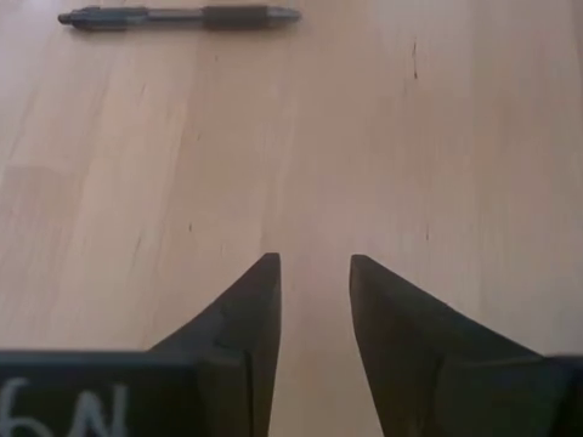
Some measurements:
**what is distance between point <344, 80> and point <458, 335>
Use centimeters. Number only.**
16.0

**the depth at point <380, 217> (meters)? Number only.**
0.175

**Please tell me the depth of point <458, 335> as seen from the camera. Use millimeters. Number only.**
64

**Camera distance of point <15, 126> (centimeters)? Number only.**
20.9

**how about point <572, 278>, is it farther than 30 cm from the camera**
no

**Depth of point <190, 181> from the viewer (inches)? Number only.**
7.4

